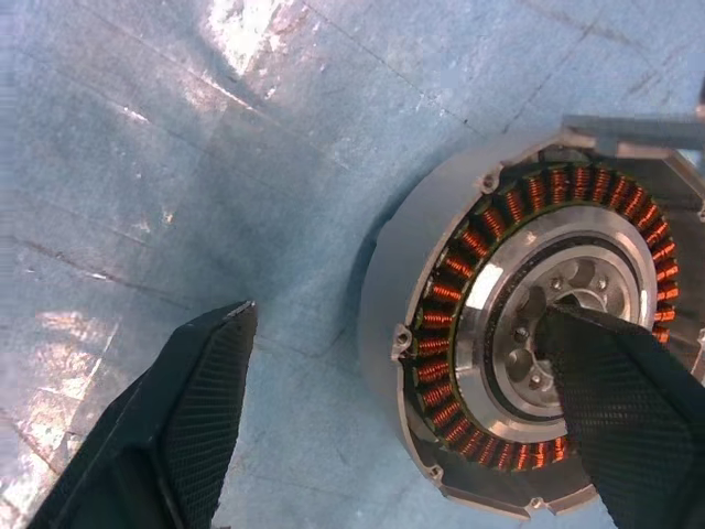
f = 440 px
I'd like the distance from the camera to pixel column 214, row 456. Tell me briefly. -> 74 mm, roughly.
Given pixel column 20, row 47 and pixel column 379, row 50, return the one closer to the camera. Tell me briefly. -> I'd say pixel column 20, row 47.
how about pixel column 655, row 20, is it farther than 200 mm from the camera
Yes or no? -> no
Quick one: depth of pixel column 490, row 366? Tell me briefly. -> It's roughly 102 mm from the lens.
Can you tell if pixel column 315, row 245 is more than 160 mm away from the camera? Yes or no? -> no
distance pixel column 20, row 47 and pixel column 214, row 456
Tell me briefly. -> About 83 mm.
